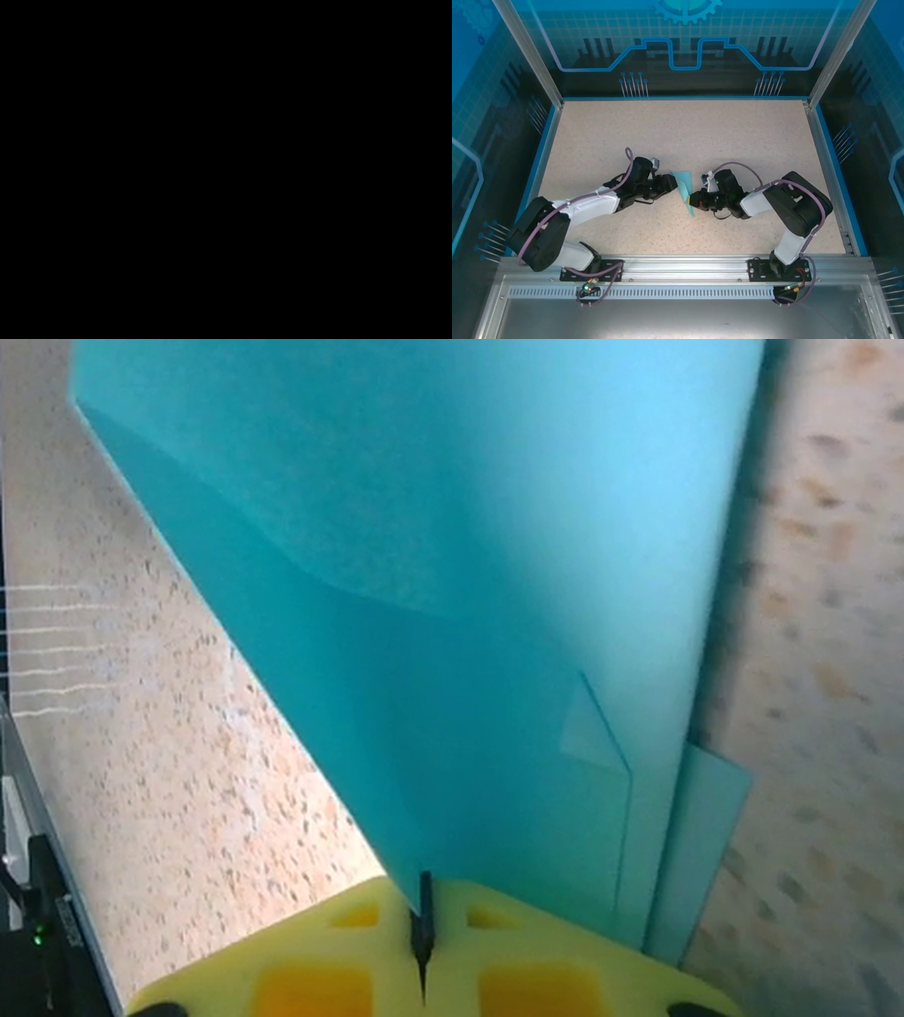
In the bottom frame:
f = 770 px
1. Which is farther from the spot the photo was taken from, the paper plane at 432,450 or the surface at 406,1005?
The paper plane at 432,450 sits farther back.
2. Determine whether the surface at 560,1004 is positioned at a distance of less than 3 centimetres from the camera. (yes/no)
No
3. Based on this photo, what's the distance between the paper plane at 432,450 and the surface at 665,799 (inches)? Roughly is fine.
roughly 2 inches
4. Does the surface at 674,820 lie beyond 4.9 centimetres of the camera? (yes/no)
Yes
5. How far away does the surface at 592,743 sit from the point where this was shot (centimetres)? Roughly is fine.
It's 8 centimetres away.
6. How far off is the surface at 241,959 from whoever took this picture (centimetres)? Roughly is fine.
It's 7 centimetres away.
